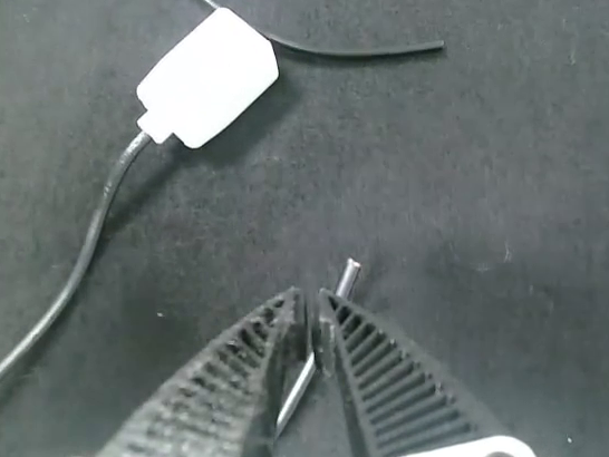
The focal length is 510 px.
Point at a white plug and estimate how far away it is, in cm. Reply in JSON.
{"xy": [221, 67], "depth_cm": 19.0}
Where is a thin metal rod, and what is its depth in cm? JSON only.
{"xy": [347, 281], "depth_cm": 18.5}
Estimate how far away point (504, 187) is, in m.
0.19
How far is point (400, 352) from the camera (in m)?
0.11
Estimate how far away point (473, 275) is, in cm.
18.4
